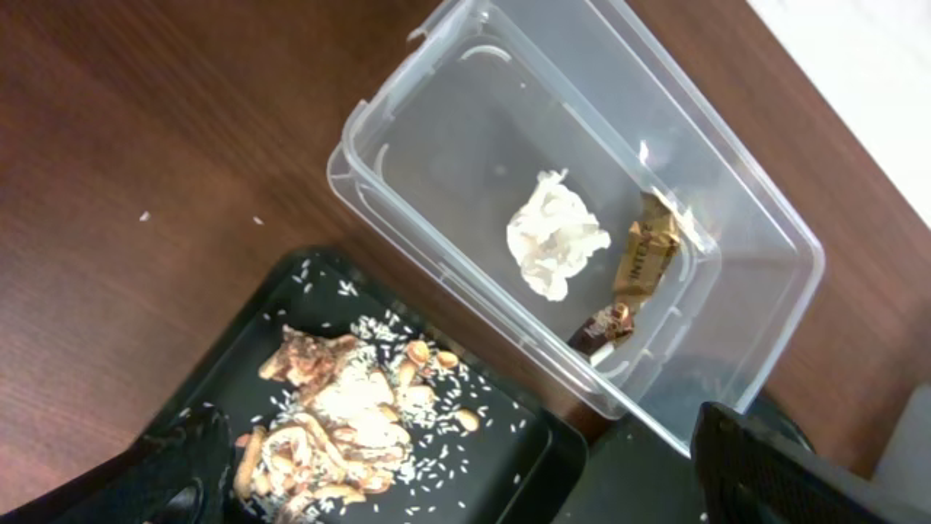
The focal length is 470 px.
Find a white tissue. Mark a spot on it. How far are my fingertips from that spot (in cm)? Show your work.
Where the fingertips would meet: pixel (461, 430), depth: about 9.5 cm
White tissue: pixel (554, 233), depth: about 34.7 cm
Ahead = object depth - fingertip depth = 34.7 - 9.5 = 25.2 cm
Right of the fingertips: about 6.6 cm
Down from the fingertips: about -5.5 cm
Total distance = sqrt(ahead^2 + right^2 + down^2) = sqrt(25.2^2 + 6.6^2 + (-5.5)^2) = 26.6 cm
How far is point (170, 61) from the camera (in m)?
0.30
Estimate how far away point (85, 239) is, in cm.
28.7
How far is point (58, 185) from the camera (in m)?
0.28
